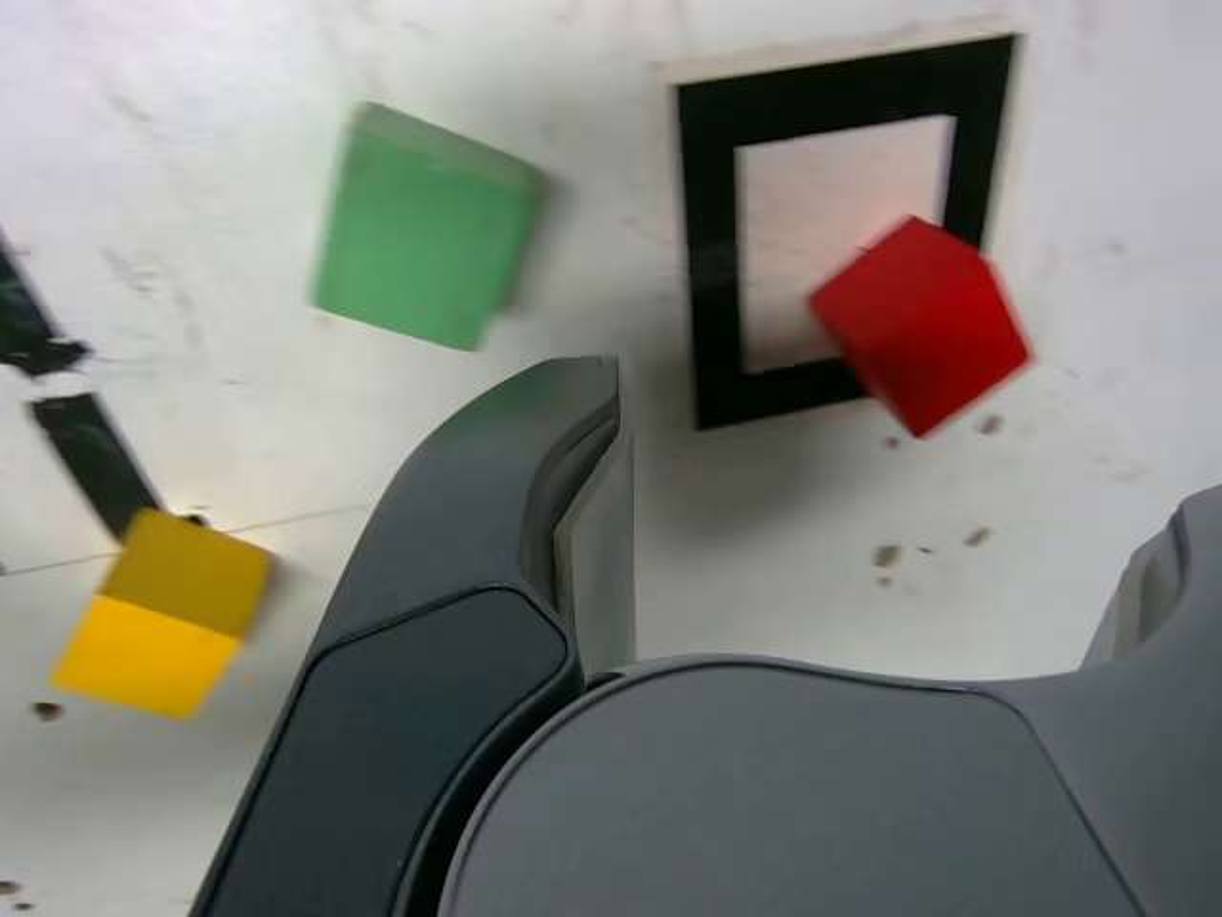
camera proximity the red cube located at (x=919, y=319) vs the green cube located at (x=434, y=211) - the green cube
